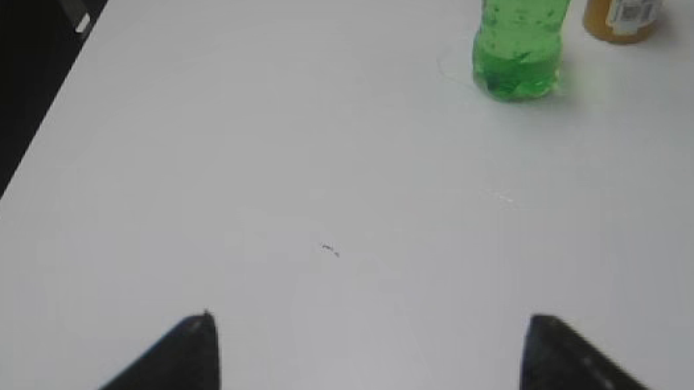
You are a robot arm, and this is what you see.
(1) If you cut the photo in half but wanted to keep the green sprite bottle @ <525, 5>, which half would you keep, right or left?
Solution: right
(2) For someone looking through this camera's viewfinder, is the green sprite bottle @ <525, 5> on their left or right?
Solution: right
